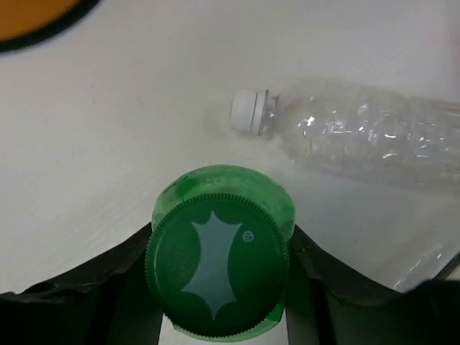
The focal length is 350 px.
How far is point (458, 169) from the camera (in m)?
0.271
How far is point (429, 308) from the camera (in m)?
0.038
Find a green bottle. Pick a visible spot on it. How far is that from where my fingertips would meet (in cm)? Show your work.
Where the fingertips would meet: at (226, 228), depth: about 14.9 cm
Green bottle: at (218, 257), depth: about 9.0 cm
Ahead = object depth - fingertip depth = 9.0 - 14.9 = -5.9 cm
Right of the fingertips: about 0.0 cm
Down from the fingertips: about 0.1 cm
Distance = sqrt(ahead^2 + right^2 + down^2) = sqrt((-5.9)^2 + 0.0^2 + 0.1^2) = 5.9 cm
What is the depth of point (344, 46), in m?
0.283
